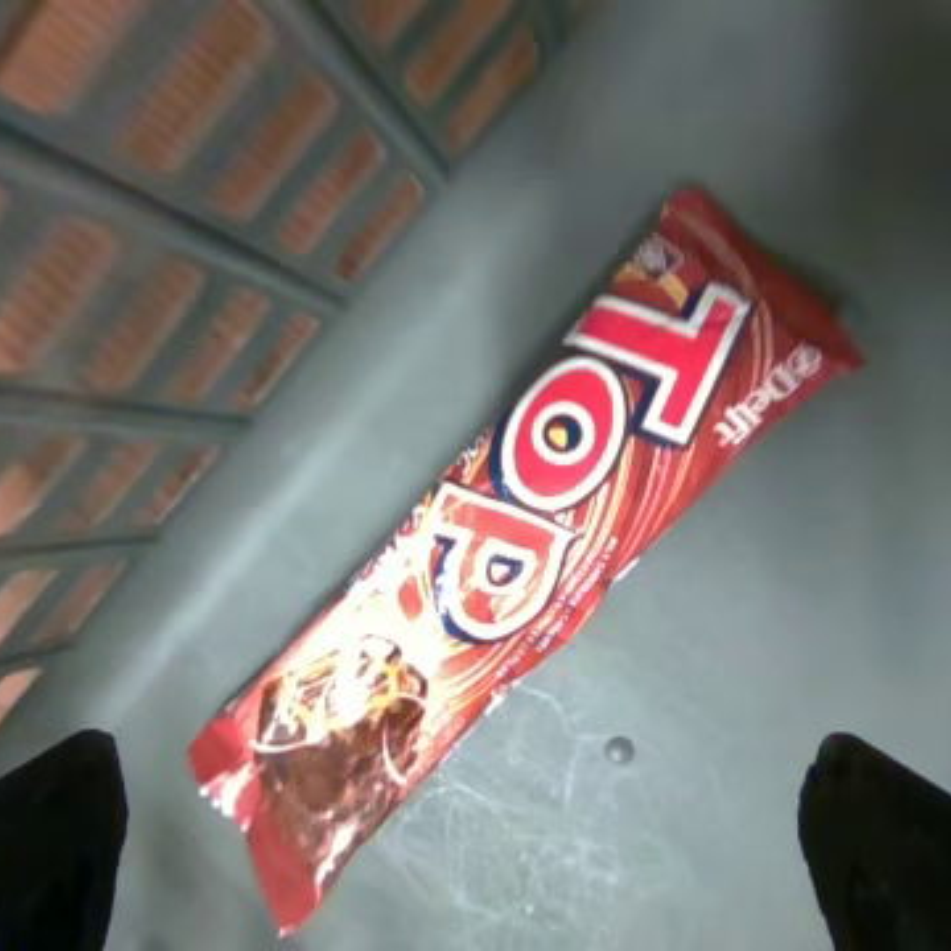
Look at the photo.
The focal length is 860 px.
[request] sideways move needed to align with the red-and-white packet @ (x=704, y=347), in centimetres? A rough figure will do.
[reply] It's 5 centimetres right.
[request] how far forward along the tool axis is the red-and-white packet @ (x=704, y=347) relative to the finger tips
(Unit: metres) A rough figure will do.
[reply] Approximately 0.09 metres.
